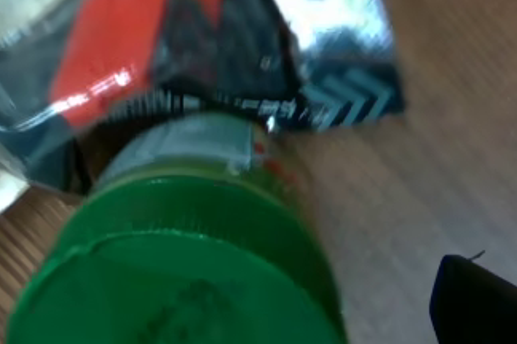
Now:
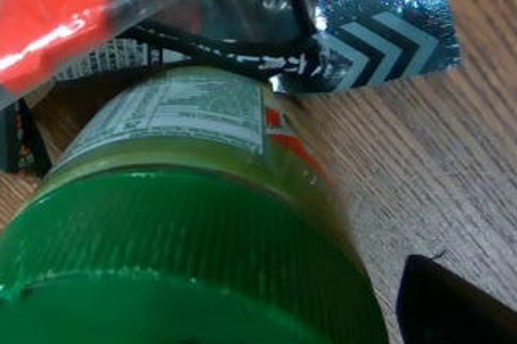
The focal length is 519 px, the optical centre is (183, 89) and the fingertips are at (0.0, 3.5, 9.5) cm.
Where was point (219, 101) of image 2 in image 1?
[220, 134]
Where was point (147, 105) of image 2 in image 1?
[166, 138]
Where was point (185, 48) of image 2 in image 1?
[202, 95]
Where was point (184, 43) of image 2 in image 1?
[201, 92]
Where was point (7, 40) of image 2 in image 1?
[72, 87]
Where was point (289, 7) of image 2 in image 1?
[281, 66]
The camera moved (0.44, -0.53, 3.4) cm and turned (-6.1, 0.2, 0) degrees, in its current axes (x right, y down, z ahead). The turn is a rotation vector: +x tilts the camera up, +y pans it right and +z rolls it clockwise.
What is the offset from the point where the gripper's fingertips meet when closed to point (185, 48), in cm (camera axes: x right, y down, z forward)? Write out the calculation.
In image 1: (202, 95)
Lens distortion: small
Without the rotation = (202, 95) rotated by (6.1, -0.2, 0) degrees = (200, 40)
Disparity in x = 200 − 185 = 15 px
Pixels from centre = 200 − 183 = 17 px
Depth = (focal length × move right − pixels from centre × move ahead) ÷ disparity = (519 × 0.44 − 17 × 3.4) ÷ 15 = (228.36 − 57.8) ÷ 15 = 170.56 ÷ 15 = 11.4 cm
Right of the camera = (x − centre x) × depth ÷ focal length = (185 − 183) × 11.4 ÷ 519 = 0.0 cm
Down from the camera = (y − centre y) × depth ÷ focal length = (48 − 89) × 11.4 ÷ 519 = -0.9 cm
Offset = (right, down, depth) − fingertips = (0.0, -0.9, 11.4) − (0.0, 3.5, 9.5) = (0.0, -4.4, 1.9) cm
If I closed now, would that point be between the fingertips? no
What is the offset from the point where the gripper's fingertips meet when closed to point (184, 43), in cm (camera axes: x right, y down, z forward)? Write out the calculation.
In image 1: (201, 92)
Lens distortion: small
Without the rotation = (201, 92) rotated by (6.1, -0.2, 0) degrees = (199, 37)
Disparity in x = 199 − 184 = 15 px
Pixels from centre = 199 − 183 = 16 px
Depth = (focal length × move right − pixels from centre × move ahead) ÷ disparity = (519 × 0.44 − 16 × 3.4) ÷ 15 = (228.36 − 54.4) ÷ 15 = 173.96 ÷ 15 = 11.6 cm
Right of the camera = (x − centre x) × depth ÷ focal length = (184 − 183) × 11.6 ÷ 519 = 0.0 cm
Down from the camera = (y − centre y) × depth ÷ focal length = (43 − 89) × 11.6 ÷ 519 = -1.0 cm
Offset = (right, down, depth) − fingertips = (0.0, -1.0, 11.6) − (0.0, 3.5, 9.5) = (0.0, -4.5, 2.1) cm
If I closed now, would that point be between the fingertips? no
